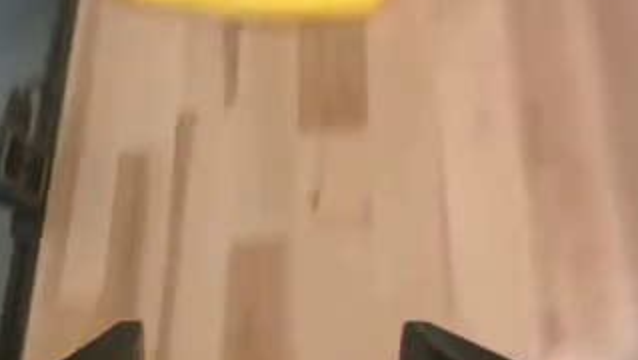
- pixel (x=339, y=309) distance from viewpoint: 383 mm
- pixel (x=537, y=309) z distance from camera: 368 mm
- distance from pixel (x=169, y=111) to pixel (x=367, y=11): 154 mm
